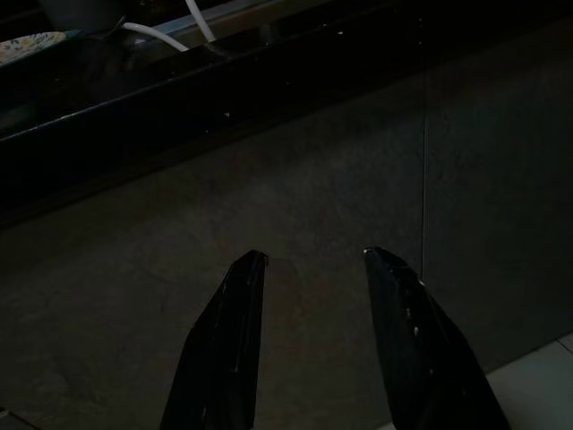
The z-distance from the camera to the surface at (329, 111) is 0.302 m.
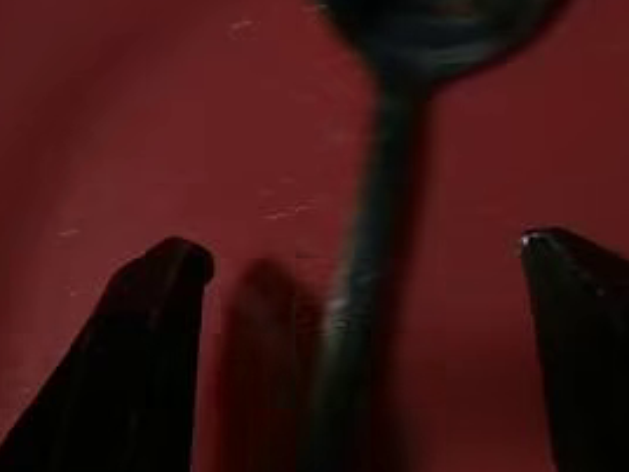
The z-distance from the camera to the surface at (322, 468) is 0.107 m.
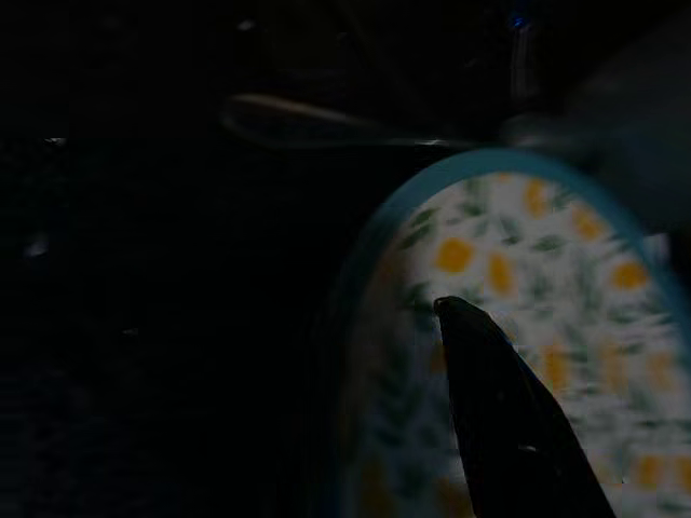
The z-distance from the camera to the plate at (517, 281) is 0.171 m.
